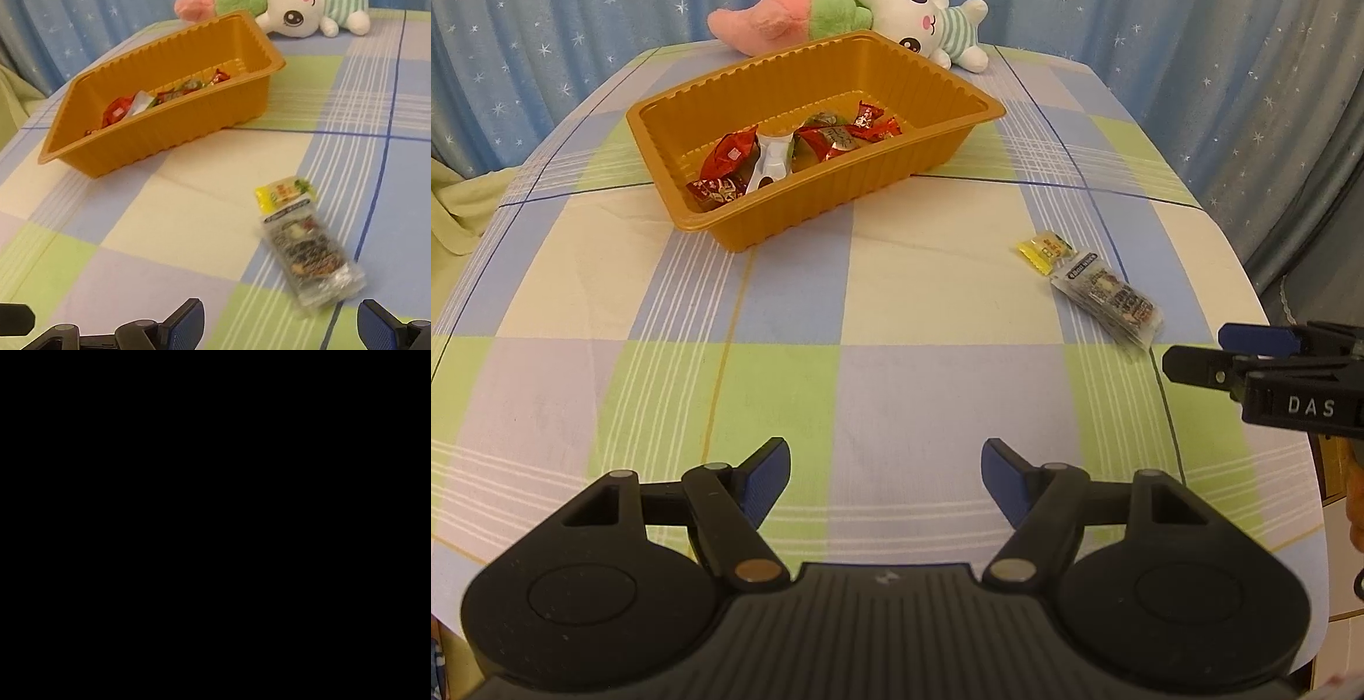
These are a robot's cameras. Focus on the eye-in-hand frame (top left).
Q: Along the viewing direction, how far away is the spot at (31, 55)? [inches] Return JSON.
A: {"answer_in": 51.5}
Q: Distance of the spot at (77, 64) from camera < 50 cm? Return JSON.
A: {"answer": false}
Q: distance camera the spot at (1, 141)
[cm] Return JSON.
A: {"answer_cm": 130.9}
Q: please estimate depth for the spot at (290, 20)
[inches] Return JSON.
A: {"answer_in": 20.0}
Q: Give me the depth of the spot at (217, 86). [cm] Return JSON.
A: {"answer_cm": 33.4}
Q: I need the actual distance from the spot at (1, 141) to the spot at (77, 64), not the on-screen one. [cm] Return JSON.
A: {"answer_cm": 44.5}
